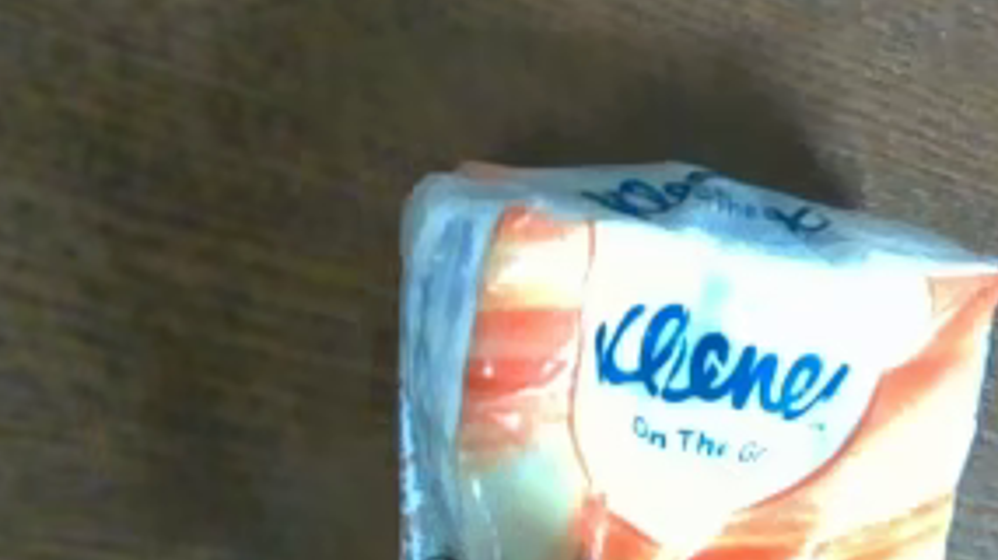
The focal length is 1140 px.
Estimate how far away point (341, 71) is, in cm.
10.3
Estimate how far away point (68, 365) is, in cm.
9.8
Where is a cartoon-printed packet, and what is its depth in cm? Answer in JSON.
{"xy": [691, 341], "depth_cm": 9.1}
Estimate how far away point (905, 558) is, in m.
0.10
